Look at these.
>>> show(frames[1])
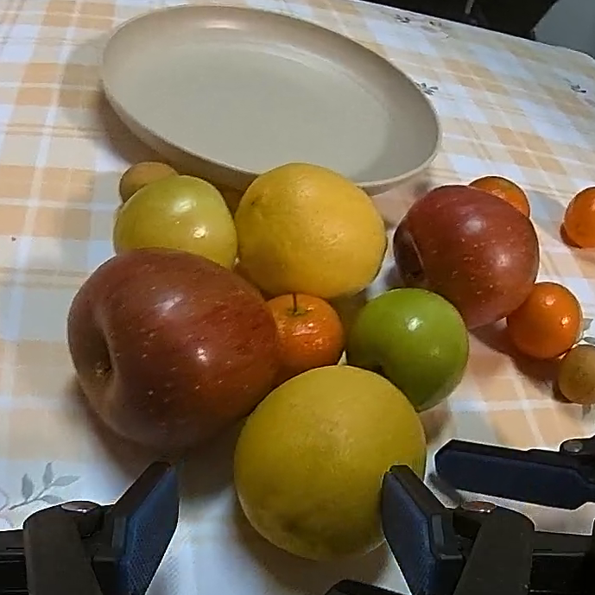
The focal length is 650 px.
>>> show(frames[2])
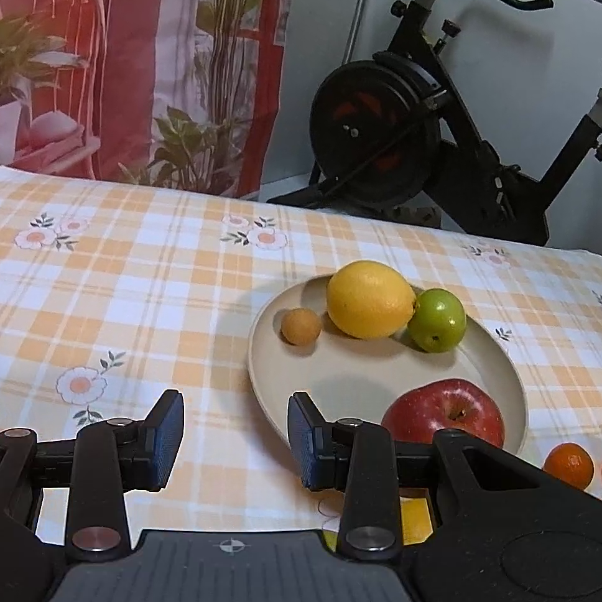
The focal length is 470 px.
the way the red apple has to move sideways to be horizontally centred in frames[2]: left.
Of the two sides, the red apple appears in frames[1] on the left.
